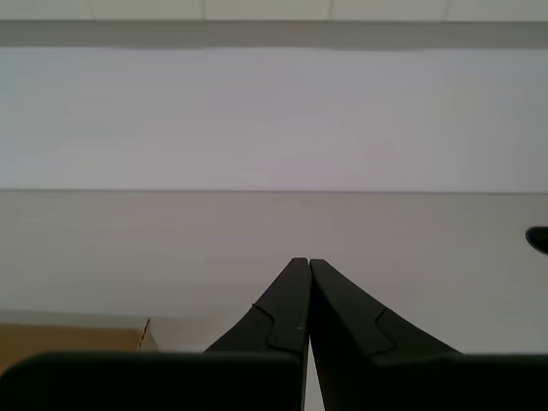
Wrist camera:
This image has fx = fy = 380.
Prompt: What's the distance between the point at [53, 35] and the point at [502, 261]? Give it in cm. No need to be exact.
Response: 67 centimeters

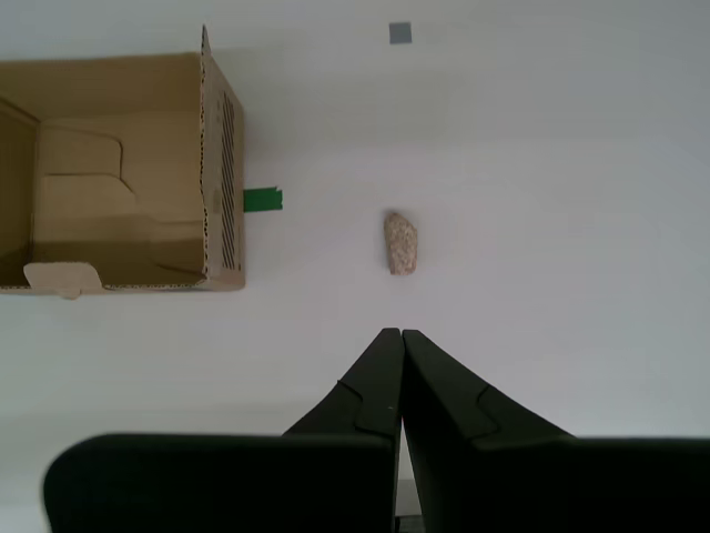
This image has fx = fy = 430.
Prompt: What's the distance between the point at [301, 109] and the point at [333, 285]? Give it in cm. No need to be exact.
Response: 20 centimeters

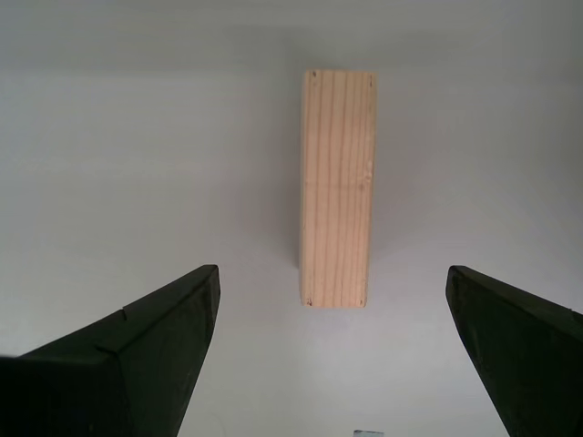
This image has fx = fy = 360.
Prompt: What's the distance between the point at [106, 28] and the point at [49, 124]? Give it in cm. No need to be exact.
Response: 7 centimeters

